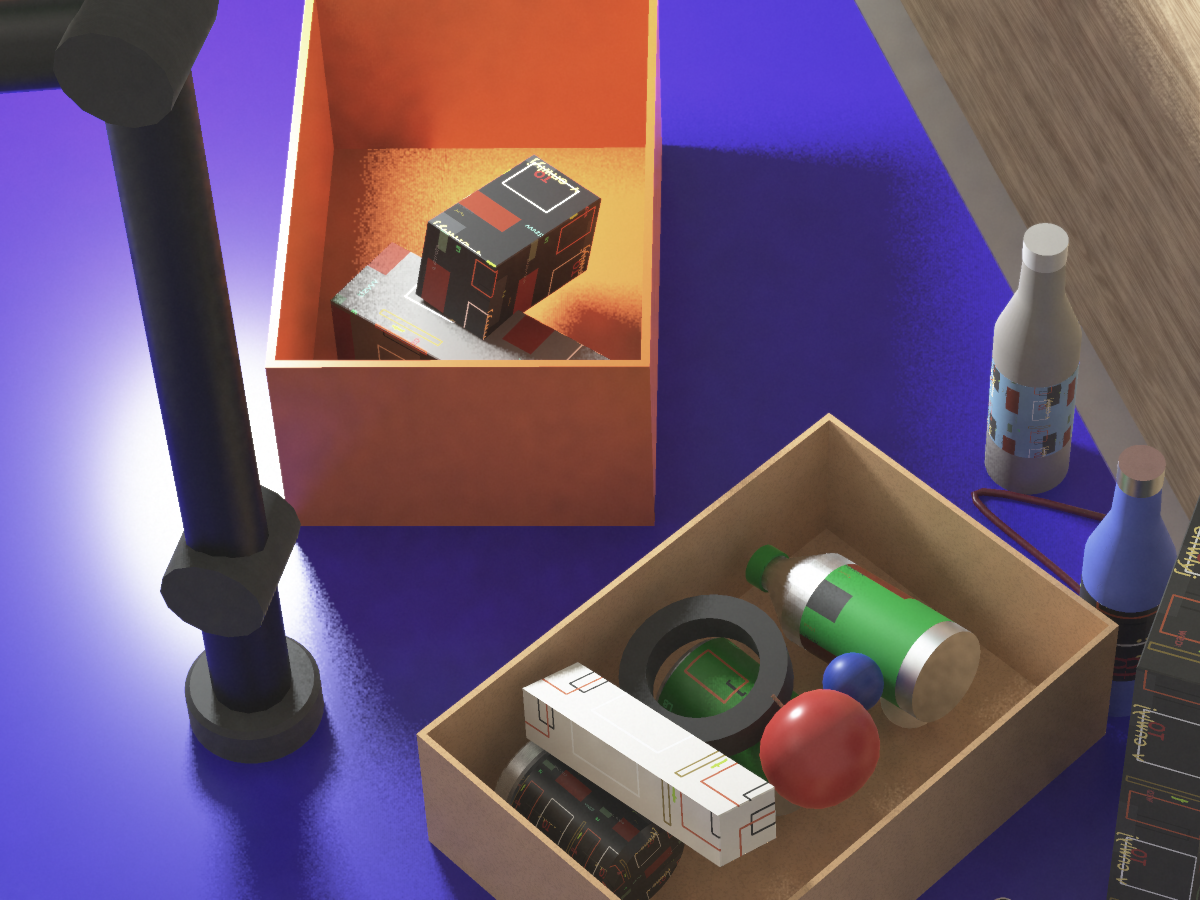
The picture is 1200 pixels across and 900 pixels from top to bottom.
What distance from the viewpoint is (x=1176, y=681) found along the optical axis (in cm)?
215.3

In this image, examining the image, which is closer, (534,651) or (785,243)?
(534,651)

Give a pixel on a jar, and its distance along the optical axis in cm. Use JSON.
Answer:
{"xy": [590, 824], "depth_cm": 238.8}

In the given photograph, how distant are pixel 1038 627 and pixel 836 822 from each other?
18.8 cm

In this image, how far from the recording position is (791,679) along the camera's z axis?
8.010 ft

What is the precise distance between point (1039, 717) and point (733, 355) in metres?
0.452

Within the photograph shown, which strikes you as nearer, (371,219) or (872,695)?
(872,695)

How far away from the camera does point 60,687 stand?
2568mm

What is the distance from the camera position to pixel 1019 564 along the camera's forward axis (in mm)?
2465

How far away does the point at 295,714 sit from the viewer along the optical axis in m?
2.504

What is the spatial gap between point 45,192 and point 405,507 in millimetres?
446

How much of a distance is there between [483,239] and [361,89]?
0.864ft

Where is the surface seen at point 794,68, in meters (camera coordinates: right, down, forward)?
(0.153, -0.300, 2.940)

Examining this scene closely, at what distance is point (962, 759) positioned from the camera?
7.741 feet

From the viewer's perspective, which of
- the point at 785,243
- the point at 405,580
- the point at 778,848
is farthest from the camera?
the point at 785,243

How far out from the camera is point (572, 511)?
2.634m

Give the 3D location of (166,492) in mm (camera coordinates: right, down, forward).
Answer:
(-311, 30, 2678)

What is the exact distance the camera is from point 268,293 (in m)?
2.801
